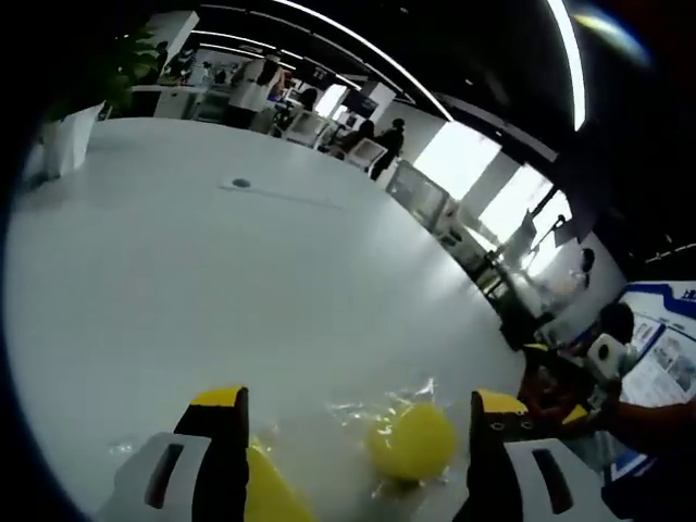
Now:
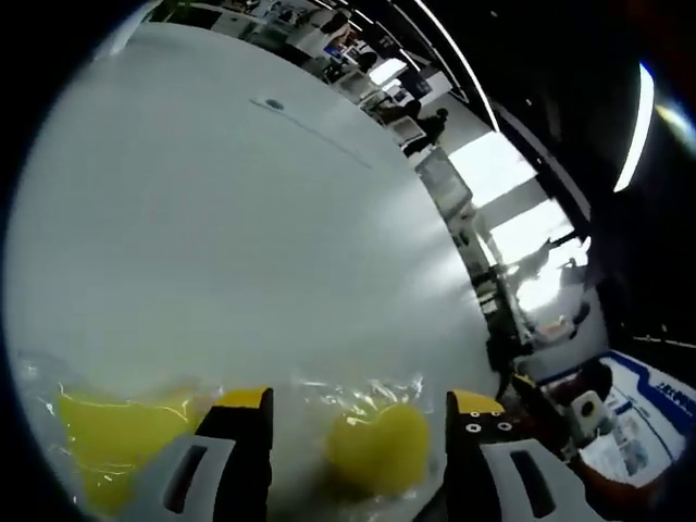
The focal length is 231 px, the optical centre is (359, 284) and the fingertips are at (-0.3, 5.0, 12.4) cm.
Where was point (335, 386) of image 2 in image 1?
[358, 404]
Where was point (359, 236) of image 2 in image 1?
[351, 275]
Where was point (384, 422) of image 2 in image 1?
[405, 423]
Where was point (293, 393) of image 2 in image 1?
[329, 417]
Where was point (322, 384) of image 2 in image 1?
[349, 405]
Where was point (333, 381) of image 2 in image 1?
[357, 400]
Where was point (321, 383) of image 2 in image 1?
[348, 404]
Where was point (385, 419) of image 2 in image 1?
[406, 420]
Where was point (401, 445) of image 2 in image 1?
[423, 436]
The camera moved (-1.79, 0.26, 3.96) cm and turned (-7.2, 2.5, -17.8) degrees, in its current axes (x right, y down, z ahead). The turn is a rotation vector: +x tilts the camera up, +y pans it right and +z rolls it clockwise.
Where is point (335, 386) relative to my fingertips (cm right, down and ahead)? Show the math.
In image 1: (358, 404)
Lens distortion: too large to triangulate
Depth ≈ 16.5 cm
Right of the camera ≈ -1.9 cm
Down from the camera ≈ 7.9 cm
From the fingertips = (right, down, depth) − fingertips = (-1.9, 7.9, 16.5) − (-0.3, 5.0, 12.4) = (-1.6, 2.9, 4.1) cm
Between the fingers? no
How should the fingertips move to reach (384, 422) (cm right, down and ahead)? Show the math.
In image 1: (405, 423)
Lens distortion: too large to triangulate
Depth ≈ 14.4 cm
Right of the camera ≈ 1.8 cm
Down from the camera ≈ 9.9 cm
From the fingertips = (right, down, depth) − fingertips = (1.8, 9.9, 14.4) − (-0.3, 5.0, 12.4) = (2.1, 4.9, 2.0) cm
Between the fingers? no
